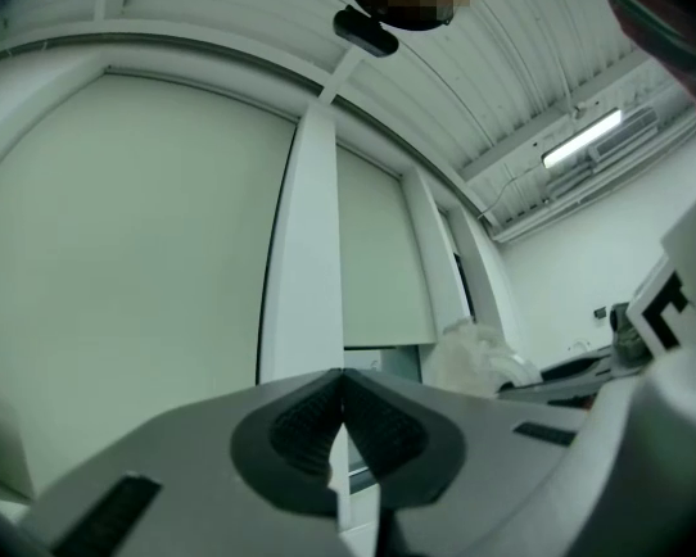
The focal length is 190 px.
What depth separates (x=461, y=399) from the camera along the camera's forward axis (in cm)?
6.4

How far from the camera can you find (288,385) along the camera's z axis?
0.082 metres

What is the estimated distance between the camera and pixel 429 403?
0.065m

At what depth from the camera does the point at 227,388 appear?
32.8 centimetres

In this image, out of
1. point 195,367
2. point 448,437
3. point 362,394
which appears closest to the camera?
point 448,437

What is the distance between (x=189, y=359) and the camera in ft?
0.981

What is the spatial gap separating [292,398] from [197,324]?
1.276 feet

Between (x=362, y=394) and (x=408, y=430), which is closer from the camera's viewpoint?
(x=408, y=430)

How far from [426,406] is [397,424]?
13mm

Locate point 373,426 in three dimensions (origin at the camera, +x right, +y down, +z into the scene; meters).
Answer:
(0.012, 0.070, 0.078)

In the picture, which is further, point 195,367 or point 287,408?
point 195,367

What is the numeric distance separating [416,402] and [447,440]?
0.075 feet

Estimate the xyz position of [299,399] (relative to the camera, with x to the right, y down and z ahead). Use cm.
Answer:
(-2.0, 5.0, 7.0)

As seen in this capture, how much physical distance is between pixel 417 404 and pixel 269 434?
0.054 metres

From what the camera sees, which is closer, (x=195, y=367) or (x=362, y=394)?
(x=362, y=394)

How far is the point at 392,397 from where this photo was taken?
7.3cm

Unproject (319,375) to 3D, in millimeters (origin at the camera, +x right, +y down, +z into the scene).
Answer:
(-15, 53, 98)

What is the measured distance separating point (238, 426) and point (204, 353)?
388 mm

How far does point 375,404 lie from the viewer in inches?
3.02

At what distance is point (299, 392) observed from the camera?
0.076m

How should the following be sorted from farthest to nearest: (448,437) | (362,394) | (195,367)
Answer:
(195,367) > (362,394) > (448,437)

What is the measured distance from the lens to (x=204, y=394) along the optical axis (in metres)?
0.295
